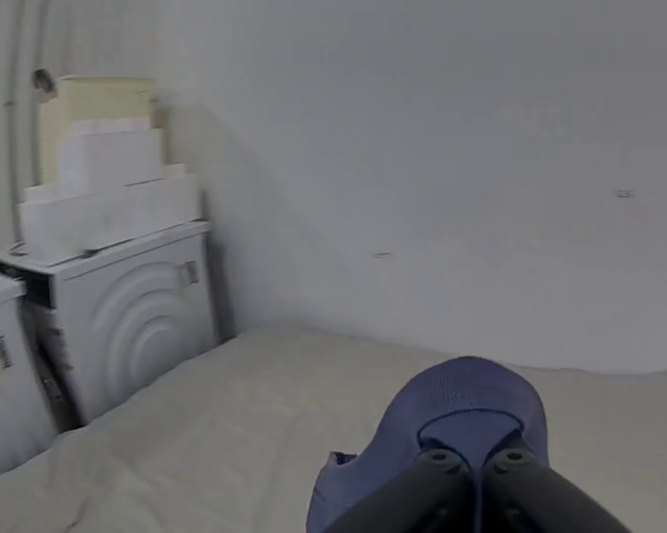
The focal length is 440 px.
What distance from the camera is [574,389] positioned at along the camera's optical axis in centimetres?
89.6

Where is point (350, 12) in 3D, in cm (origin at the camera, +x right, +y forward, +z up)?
(0.9, 111.5, 71.0)

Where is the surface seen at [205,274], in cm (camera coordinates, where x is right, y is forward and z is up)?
(-43.1, 145.5, -3.0)

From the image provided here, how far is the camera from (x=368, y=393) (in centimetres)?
101.7

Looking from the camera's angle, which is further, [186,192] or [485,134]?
[186,192]

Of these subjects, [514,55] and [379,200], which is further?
[379,200]

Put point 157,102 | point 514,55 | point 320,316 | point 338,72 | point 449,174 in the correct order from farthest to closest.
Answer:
point 157,102
point 320,316
point 338,72
point 449,174
point 514,55

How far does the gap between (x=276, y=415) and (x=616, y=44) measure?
116.6 centimetres

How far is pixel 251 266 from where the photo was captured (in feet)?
5.01

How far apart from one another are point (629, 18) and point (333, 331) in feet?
4.03

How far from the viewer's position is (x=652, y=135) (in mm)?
795

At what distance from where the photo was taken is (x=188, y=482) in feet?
2.48

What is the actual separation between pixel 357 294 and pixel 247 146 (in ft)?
1.96

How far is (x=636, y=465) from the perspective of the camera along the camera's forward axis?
0.61 metres

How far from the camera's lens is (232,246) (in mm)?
1555

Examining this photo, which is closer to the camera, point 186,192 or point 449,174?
point 449,174

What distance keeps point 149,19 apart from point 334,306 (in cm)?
137.3

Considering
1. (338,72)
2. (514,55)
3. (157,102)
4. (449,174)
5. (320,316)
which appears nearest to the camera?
(514,55)

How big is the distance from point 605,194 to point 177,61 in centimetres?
152.0

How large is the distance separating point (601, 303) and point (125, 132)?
4.560 feet

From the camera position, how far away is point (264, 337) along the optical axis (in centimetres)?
136.7

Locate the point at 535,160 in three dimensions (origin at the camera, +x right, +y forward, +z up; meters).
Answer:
(0.481, 0.963, 0.260)

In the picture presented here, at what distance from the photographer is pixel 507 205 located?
3.371ft
